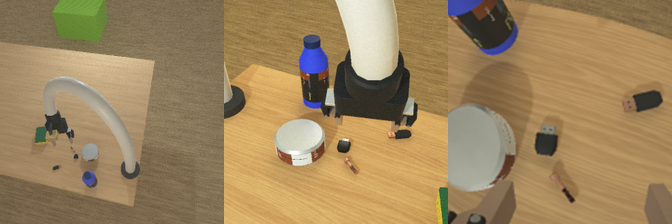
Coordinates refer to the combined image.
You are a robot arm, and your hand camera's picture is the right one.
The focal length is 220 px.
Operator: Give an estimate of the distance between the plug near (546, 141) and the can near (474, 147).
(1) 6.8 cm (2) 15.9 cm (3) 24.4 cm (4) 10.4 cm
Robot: (1)
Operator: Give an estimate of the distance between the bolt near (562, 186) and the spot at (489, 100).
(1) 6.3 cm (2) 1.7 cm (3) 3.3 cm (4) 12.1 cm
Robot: (4)
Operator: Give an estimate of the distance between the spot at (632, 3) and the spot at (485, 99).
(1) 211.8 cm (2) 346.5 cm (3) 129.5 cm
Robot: (3)
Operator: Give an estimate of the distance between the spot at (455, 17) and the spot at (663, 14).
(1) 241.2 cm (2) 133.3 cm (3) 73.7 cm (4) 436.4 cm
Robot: (2)
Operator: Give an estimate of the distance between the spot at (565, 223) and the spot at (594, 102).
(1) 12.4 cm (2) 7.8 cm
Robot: (1)
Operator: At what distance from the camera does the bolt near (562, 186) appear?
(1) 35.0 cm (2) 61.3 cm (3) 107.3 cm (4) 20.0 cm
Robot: (4)
